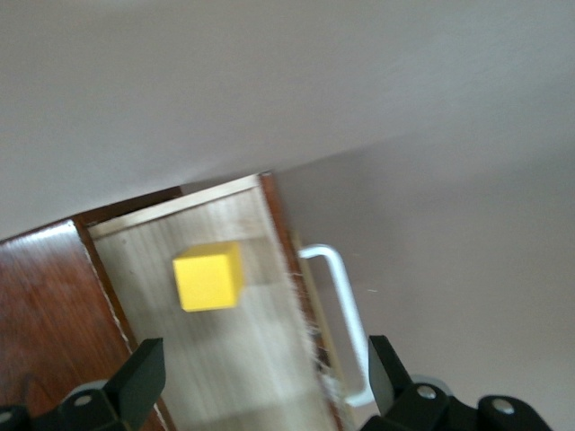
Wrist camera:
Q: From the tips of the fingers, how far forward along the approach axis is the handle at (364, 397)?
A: ~29.7cm.
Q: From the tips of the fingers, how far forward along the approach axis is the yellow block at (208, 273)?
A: ~11.2cm.
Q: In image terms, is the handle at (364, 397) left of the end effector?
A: No.
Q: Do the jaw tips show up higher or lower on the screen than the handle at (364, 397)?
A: Higher.
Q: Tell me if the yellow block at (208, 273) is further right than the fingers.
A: No.
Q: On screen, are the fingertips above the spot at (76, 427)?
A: Yes.
